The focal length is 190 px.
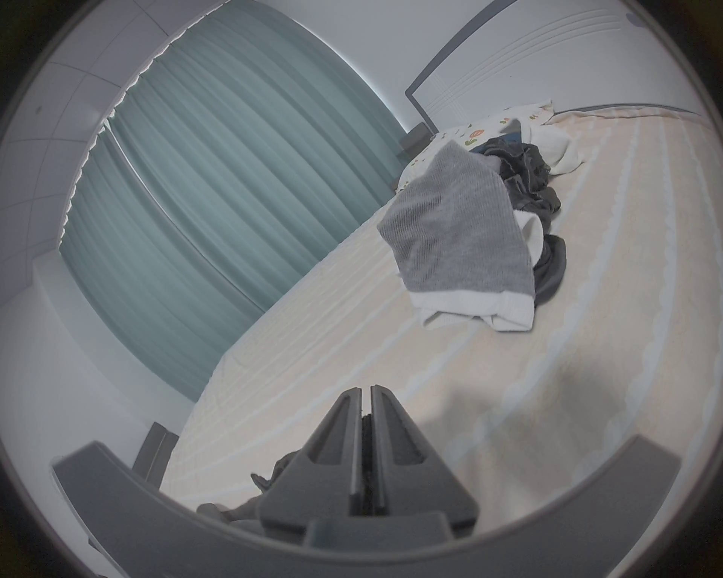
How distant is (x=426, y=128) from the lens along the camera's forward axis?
3.072 feet

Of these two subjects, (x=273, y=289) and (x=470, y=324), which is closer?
(x=470, y=324)

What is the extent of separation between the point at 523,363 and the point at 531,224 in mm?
118

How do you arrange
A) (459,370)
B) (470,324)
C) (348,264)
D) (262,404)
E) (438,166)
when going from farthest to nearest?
(348,264) > (262,404) > (438,166) > (470,324) > (459,370)

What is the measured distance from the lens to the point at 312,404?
25.2 centimetres

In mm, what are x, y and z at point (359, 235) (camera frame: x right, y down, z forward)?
(-4, -236, 844)

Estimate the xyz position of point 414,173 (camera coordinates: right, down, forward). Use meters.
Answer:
(0.250, -0.534, 0.801)

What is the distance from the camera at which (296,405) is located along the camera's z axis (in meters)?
0.272

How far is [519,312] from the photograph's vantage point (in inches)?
5.09

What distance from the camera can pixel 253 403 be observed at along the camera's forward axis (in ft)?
1.199

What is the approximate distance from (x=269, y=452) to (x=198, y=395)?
7.781ft

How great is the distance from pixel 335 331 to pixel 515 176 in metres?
0.385

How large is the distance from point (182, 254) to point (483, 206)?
1794 mm

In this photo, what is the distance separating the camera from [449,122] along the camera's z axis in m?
0.767

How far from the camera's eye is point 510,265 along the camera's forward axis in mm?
141

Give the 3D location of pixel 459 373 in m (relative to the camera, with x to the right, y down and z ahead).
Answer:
(0.089, 0.076, 0.157)

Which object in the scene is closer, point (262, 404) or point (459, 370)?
point (459, 370)

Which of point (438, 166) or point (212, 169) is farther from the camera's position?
point (212, 169)

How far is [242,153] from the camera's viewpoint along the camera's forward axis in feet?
3.357

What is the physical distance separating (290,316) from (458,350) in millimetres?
597

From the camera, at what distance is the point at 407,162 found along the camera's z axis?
1.276 m

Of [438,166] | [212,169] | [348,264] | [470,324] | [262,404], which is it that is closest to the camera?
[470,324]

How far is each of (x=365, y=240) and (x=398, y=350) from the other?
21.63 inches
